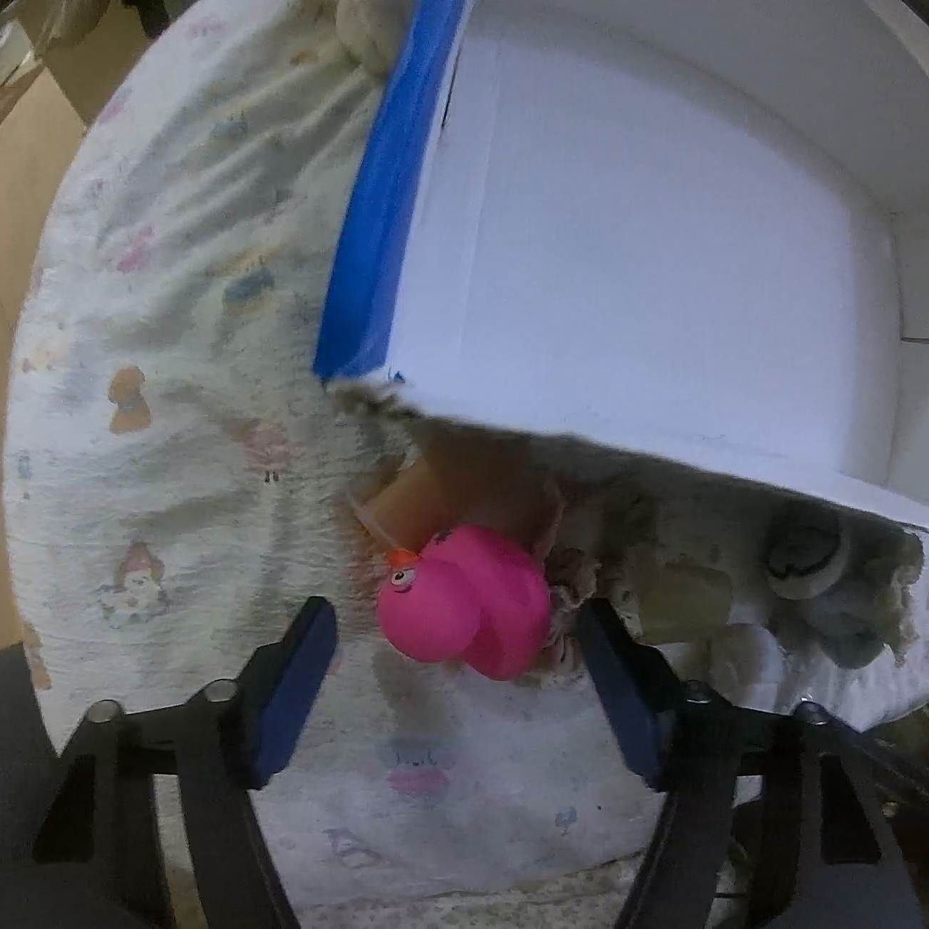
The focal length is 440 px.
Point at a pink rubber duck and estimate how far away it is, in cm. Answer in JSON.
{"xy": [472, 598], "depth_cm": 10.3}
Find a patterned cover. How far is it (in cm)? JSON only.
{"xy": [182, 469], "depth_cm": 13.2}
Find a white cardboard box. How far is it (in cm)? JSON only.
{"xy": [670, 230], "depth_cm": 14.9}
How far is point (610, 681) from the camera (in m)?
0.082
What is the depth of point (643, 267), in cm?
15.2
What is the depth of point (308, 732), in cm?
13.2
